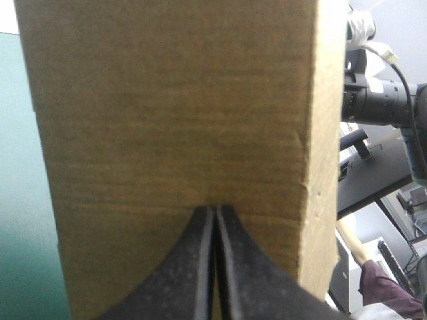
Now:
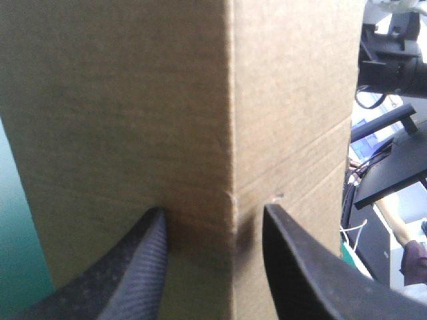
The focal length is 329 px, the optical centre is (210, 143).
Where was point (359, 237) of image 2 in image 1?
hidden
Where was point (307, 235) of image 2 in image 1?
on the gripper
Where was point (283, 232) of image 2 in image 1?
on the gripper
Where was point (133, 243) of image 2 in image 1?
on the gripper
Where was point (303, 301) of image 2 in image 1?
on the gripper
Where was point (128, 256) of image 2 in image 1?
on the gripper
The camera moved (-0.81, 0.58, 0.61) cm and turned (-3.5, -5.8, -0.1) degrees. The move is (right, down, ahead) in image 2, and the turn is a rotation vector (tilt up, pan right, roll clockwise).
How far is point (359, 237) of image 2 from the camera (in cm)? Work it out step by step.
Same point in image 1: hidden, so can't triangulate
Depth by eye ≈ 96.1 cm
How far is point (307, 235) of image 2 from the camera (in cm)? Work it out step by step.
Same point in image 1: it moves with the camera, so can't triangulate
Depth by eye ≈ 9.2 cm
